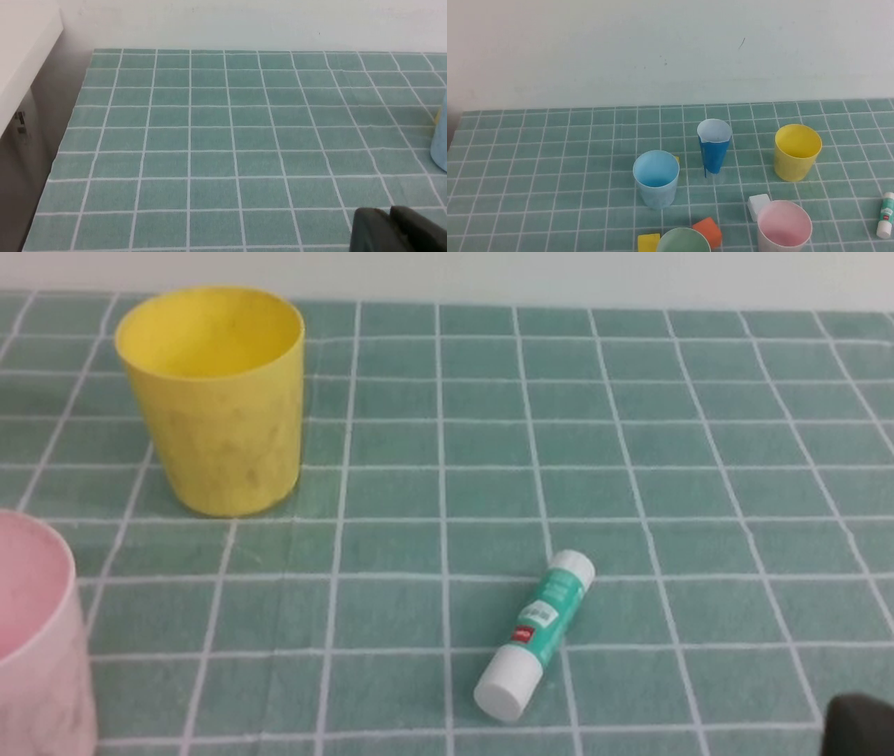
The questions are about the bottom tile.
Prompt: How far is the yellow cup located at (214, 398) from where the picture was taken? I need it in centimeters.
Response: approx. 41.5 centimeters

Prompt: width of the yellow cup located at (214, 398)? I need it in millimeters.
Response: approx. 71 millimeters

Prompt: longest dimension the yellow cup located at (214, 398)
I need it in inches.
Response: approx. 4.3 inches

